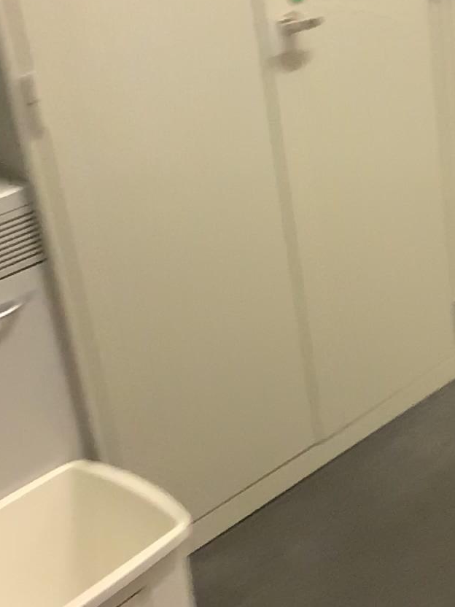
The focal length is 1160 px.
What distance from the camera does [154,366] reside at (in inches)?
84.3

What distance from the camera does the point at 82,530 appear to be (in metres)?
2.08

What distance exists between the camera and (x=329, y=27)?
219cm

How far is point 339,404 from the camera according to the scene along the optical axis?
2.49 m

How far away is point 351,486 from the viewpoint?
240cm

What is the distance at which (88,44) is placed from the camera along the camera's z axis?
187 cm

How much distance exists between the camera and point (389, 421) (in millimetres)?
2581

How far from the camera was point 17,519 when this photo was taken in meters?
2.03

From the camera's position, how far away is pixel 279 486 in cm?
241
